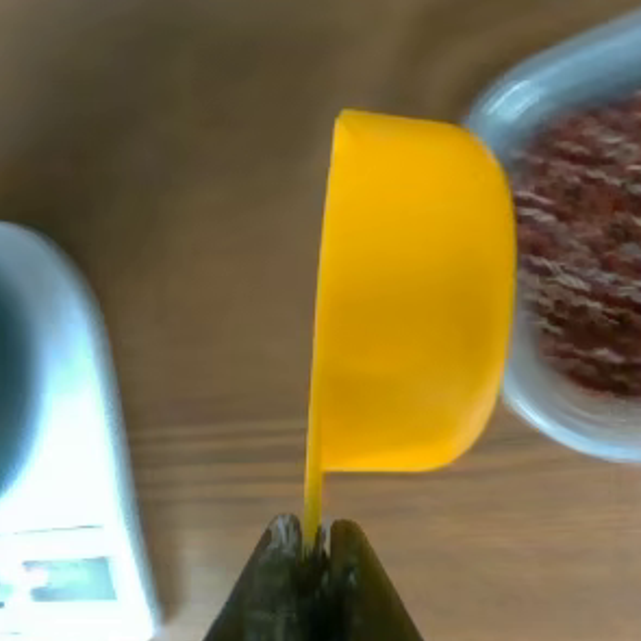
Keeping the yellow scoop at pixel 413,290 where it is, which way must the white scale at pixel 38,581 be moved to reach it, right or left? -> Right
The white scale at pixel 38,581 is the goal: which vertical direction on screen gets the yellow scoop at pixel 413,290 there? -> Down
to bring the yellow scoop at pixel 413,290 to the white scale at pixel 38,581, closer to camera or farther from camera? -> Farther
